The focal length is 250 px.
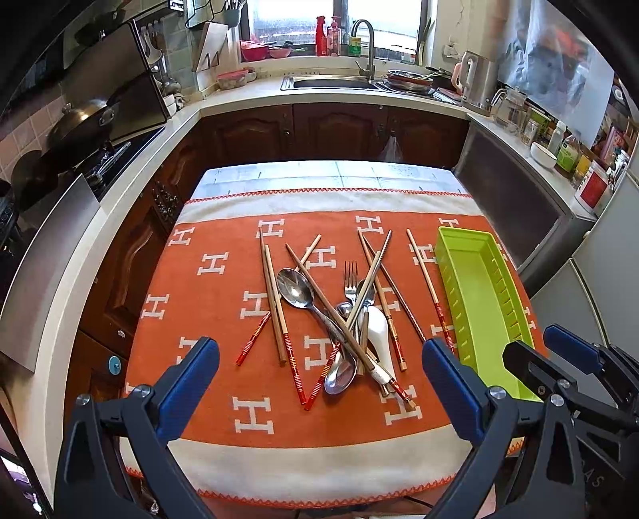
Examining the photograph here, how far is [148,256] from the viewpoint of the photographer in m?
0.487

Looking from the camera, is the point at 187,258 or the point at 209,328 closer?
the point at 209,328

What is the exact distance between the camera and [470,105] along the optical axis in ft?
2.482

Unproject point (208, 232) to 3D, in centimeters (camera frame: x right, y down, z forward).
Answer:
(-20.1, -7.0, 41.6)

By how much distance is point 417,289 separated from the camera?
34.8 cm

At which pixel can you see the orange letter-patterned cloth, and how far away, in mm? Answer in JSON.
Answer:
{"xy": [216, 304], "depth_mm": 331}

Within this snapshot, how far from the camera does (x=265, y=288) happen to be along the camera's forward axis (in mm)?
348

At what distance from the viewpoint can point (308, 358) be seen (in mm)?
289

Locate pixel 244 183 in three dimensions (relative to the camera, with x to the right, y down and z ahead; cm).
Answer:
(-16.6, -19.8, 51.4)

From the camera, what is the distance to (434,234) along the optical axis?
0.419 meters

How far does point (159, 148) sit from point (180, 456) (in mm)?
653

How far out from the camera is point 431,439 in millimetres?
219

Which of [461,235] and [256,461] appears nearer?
[256,461]

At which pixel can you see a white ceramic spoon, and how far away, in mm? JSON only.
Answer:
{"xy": [379, 329], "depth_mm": 291}

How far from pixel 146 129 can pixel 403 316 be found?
96.5cm

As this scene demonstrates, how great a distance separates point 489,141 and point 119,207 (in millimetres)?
1143

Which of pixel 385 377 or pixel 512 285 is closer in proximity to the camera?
pixel 385 377

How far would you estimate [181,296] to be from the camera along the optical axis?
336 mm

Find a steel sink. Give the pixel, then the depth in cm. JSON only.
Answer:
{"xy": [332, 83], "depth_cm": 90.0}

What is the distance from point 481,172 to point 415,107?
367 mm
